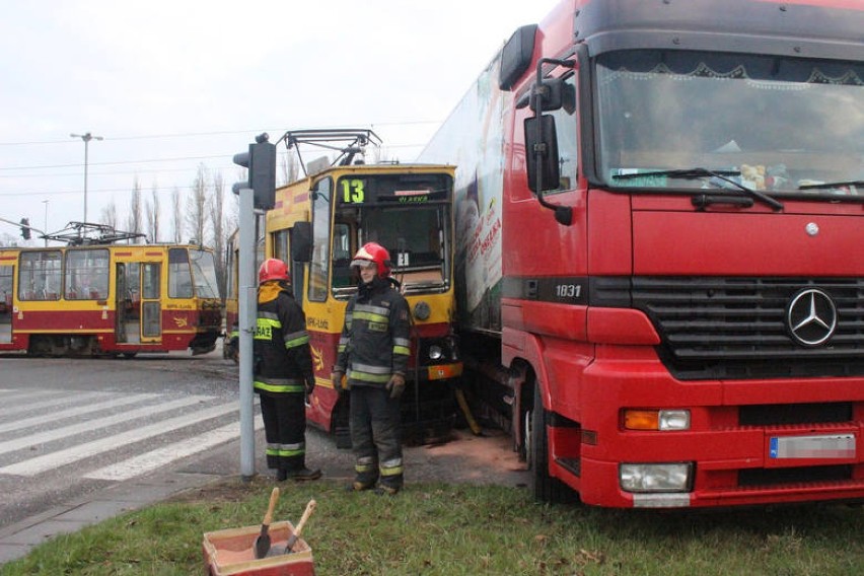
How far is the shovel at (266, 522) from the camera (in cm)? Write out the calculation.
Edges: (273, 487), (261, 559)
Actual size ≈ 35.6 cm
Size in the image = √((273 − 261)² + (559 − 487)²) = 73 px
Focal length ≈ 750 px
Distance = focal length × actual size ÷ size in the image = 750 × 35.6 ÷ 73 = 365.8 cm
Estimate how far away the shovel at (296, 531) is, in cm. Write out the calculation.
Edges: (317, 502), (270, 555)
Actual size ≈ 33.9 cm
Size in the image = √((317 − 270)² + (555 − 502)²) = 71 px
Distance = focal length × actual size ÷ size in the image = 750 × 33.9 ÷ 71 = 358.1 cm
